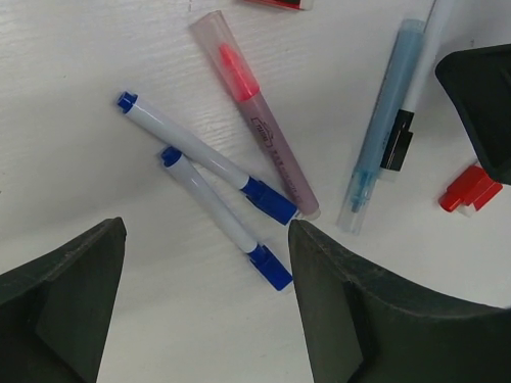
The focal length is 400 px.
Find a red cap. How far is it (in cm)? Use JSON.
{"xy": [474, 188], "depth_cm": 25.2}
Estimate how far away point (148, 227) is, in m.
0.194
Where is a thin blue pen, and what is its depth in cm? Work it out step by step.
Position in the image: (406, 54)
Edge pixels: (348, 231), (416, 20)
Size in pixels = √((416 - 348)² + (231 - 20)²) = 222 px
Physical size ≈ 12.0 cm
Distance = focal length × physical size / size in pixels = 400 × 12.0 / 222 = 21.6 cm
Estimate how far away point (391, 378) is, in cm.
6.3
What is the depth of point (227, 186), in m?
0.200
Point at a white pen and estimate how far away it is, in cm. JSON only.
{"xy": [174, 161], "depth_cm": 18.0}
